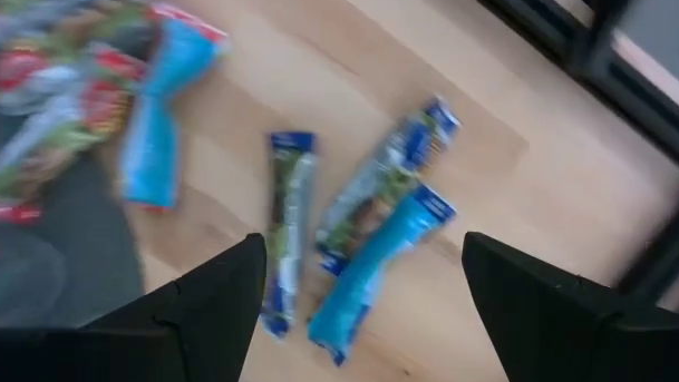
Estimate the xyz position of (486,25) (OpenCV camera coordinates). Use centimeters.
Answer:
(9.7, -11.0, 23.9)

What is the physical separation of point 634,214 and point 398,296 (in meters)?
0.177

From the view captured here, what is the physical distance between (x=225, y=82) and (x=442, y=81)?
0.473 feet

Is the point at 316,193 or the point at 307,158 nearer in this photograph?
the point at 307,158

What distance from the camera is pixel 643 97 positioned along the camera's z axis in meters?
0.234

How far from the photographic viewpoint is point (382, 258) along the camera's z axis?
231 mm

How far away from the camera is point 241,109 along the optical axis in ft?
0.796

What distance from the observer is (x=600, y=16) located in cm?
21.4

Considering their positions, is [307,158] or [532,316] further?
[307,158]

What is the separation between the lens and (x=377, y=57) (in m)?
0.241

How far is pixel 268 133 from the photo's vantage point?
245mm

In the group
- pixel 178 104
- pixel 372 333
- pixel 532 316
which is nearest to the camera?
pixel 532 316

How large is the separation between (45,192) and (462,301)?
29.4 cm

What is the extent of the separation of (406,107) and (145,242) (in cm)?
20.1

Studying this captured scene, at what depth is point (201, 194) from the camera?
24.8cm

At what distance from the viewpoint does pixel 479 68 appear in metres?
0.242

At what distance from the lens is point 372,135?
247 mm

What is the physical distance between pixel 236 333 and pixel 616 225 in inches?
11.05

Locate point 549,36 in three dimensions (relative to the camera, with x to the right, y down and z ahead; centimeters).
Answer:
(13.4, -9.9, 23.0)

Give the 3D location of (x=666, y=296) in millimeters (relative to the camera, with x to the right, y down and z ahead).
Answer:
(227, 74, 251)

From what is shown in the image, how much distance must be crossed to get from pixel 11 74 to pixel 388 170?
23.4 centimetres

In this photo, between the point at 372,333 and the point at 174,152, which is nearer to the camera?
the point at 174,152

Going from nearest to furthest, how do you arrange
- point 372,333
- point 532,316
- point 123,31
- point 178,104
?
point 532,316 → point 123,31 → point 178,104 → point 372,333
